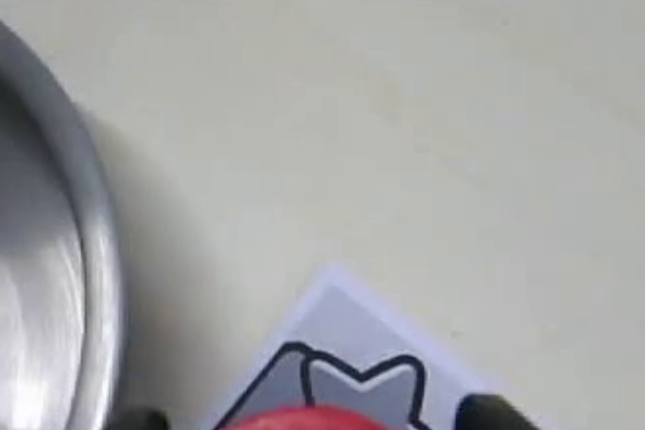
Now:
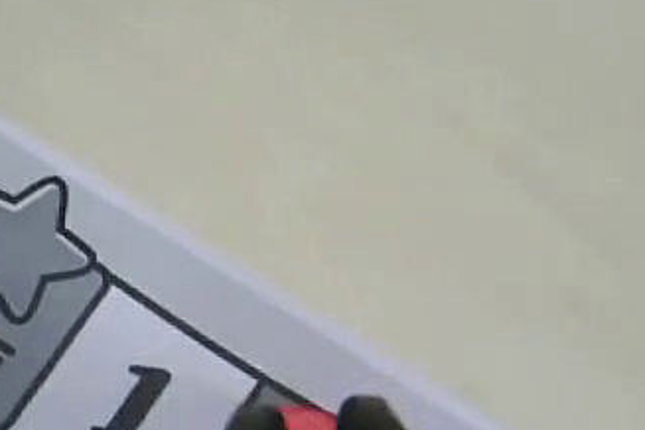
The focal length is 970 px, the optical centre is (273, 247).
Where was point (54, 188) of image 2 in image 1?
[408, 370]
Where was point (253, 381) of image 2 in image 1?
out of view
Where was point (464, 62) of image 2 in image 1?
out of view
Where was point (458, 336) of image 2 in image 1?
out of view
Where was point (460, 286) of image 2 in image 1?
out of view
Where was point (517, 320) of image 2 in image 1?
out of view
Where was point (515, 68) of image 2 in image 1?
out of view
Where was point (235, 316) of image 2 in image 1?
out of view
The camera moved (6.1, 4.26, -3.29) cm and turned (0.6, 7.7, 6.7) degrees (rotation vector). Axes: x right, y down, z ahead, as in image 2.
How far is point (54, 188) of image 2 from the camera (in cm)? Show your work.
Same point in image 1: (408, 370)
Lens distortion: small
Corrected for the turn = (408, 370) rotated by (-0.6, -7.7, -6.7) degrees = (291, 370)
Parallax in x = 291 − 54 = 237 px
Pixels from centre = 291 − 273 = 18 px
Depth = (focal length × move right − pixels from centre × move ahead) / parallax = (970 × 6.1 − 18 × (-3.29)) / 237 = (5917 − (-59.22)) / 237 = 5976.22 / 237 = 25.2 cm
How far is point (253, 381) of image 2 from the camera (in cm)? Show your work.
Same point in image 1: out of view, so can't triangulate
Depth by eye ≈ 23.6 cm
